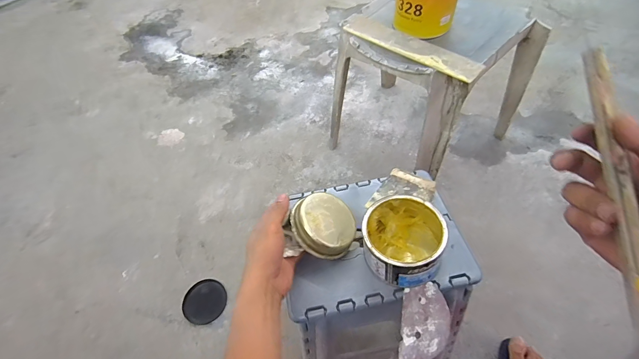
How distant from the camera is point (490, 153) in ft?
3.766

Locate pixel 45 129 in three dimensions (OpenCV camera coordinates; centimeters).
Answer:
(-119.6, -22.0, 138.4)

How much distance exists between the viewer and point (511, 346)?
71.1 cm

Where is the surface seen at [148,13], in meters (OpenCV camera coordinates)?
(-1.216, -1.176, 2.231)

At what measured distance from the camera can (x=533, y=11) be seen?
1.869 meters

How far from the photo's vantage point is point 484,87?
1.364 m

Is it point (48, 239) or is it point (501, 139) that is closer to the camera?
point (48, 239)

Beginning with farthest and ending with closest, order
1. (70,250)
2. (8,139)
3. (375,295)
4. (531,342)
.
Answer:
(8,139)
(70,250)
(531,342)
(375,295)

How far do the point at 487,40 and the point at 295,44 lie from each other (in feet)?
3.915

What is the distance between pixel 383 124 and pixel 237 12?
59.09 inches

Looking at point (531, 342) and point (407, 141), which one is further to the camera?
point (407, 141)

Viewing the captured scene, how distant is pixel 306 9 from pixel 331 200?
6.497ft

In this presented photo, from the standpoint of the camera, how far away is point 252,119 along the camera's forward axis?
1.358m

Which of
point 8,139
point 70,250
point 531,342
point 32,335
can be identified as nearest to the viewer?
point 531,342

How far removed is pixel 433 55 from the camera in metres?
0.765

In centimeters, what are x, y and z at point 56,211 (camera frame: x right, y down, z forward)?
(-92.5, 11.3, 112.4)

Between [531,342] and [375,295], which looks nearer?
[375,295]

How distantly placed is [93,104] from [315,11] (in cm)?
139.2

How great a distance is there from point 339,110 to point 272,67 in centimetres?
73.3

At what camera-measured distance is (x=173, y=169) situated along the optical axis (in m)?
1.184

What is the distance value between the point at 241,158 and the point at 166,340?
2.046ft

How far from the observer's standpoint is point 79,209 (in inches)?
43.50

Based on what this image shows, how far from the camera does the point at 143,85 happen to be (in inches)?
63.34
